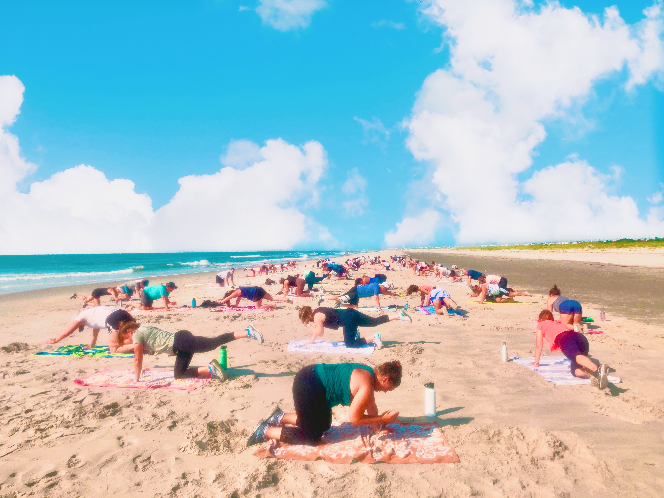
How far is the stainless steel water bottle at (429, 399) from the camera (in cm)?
447.5
